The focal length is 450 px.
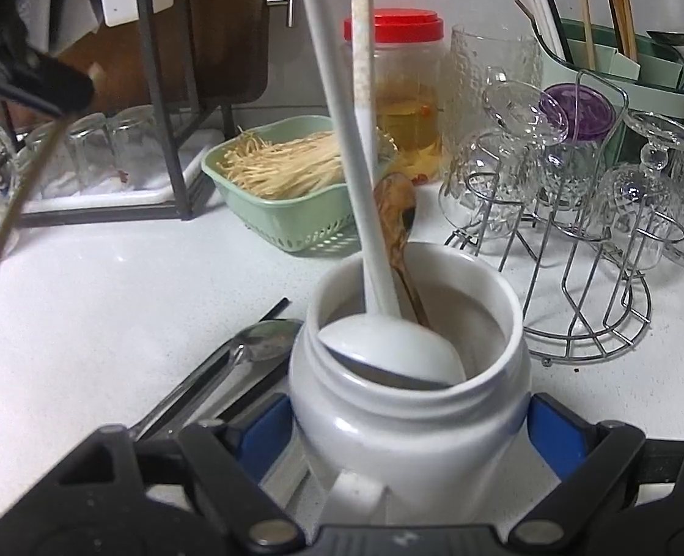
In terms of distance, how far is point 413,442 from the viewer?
0.10 m

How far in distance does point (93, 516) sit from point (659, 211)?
0.35 metres

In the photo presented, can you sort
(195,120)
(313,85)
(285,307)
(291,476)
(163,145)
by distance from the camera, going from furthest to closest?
(313,85) > (195,120) > (163,145) > (285,307) > (291,476)

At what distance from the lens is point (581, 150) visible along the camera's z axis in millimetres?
268

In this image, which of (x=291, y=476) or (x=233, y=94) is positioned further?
(x=233, y=94)

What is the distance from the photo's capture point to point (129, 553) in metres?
0.05

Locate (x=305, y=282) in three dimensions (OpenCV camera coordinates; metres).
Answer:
(-0.027, 0.003, 0.338)

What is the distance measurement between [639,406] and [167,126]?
415mm

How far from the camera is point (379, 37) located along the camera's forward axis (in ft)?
1.15

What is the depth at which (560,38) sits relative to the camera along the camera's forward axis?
31.2cm

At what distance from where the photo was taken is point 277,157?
1.191 ft

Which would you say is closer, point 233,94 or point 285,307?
point 285,307

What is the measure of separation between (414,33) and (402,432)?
35.2cm

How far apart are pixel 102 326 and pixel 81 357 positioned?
32 millimetres

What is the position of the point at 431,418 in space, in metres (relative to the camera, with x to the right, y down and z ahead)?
(0.020, 0.031, 0.097)

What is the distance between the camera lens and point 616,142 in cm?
27.0

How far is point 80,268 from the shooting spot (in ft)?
1.22
